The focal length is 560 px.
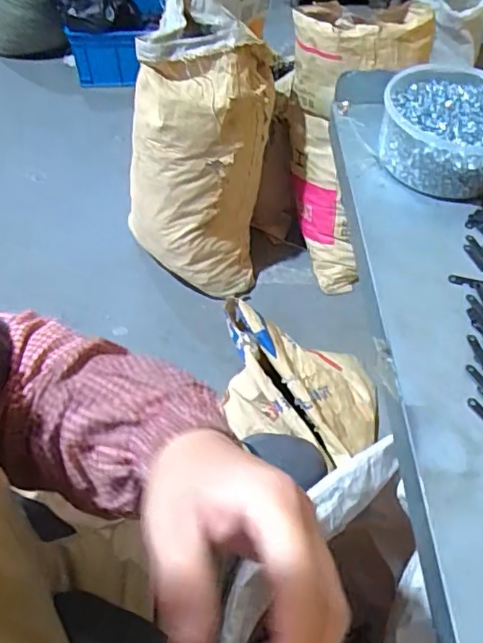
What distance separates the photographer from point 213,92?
1.174m

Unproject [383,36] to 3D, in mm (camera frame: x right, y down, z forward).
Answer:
(305, -613, 1171)

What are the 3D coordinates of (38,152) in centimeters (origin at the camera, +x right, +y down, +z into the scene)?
(-70.7, -59.0, 196.0)

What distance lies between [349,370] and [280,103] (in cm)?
77.4

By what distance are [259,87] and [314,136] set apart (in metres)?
0.226

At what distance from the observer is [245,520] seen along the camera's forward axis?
0.238m

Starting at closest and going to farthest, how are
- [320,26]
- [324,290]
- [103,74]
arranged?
[320,26]
[324,290]
[103,74]

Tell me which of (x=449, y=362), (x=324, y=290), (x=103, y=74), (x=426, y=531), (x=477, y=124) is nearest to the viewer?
(x=426, y=531)

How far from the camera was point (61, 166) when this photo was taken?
6.332ft

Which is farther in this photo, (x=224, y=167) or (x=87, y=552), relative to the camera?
(x=224, y=167)

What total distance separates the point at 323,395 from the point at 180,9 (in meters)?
0.922

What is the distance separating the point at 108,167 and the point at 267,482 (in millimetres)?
1781

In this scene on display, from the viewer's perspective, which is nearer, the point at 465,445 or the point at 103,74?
the point at 465,445

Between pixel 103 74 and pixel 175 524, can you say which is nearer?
pixel 175 524

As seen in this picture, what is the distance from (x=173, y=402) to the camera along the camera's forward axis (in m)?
0.318

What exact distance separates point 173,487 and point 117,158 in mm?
1751

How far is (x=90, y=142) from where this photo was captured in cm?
188.9

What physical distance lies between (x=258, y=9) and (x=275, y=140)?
33.1 centimetres

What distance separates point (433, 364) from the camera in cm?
44.3

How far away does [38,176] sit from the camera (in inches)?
76.21

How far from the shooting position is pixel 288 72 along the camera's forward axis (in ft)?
4.900

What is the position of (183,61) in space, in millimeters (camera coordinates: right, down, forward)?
(-118, -534, 1135)

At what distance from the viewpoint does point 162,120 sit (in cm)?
118.3
